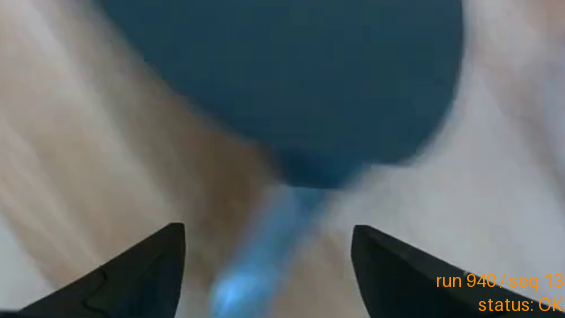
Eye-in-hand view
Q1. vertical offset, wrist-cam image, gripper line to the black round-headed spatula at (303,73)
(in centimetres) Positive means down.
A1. -4.6

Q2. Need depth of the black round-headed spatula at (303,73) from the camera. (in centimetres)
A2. 10.9

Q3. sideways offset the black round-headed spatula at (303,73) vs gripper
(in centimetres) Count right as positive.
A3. +0.9

